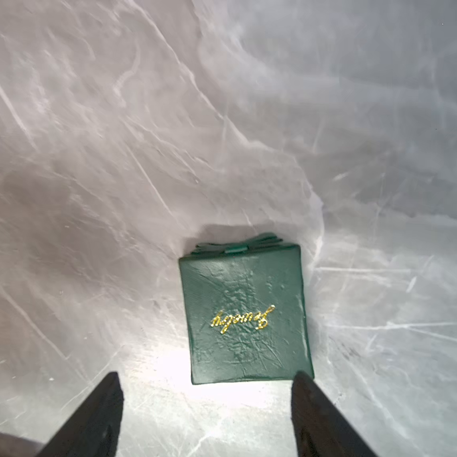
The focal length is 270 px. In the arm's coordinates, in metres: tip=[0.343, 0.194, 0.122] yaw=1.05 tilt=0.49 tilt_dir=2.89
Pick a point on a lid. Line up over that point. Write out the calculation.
Lid: at (245, 319)
Where the gripper would land: (226, 311)
Gap right in the image ≈ 0.013 m
Gap up in the image ≈ -0.004 m
Image right, in the arm's axes = (cos(yaw), sin(yaw)) = (cos(1.05), sin(1.05)) = (0.498, 0.867)
Image up, in the arm's axes = (-sin(yaw), cos(yaw)) = (-0.867, 0.498)
Move = gap right × image right + gap up × image up = 0.013 × (0.498, 0.867) + (-0.004) × (-0.867, 0.498) = (0.010, 0.009) m
Target = tip + move = (0.343, 0.194) + (0.010, 0.009) = (0.353, 0.203) m
Distance to move = √(0.010² + 0.009²) = 0.013 m
Already lined up (within 0.02 m)? 0.013 < 0.02, so yes
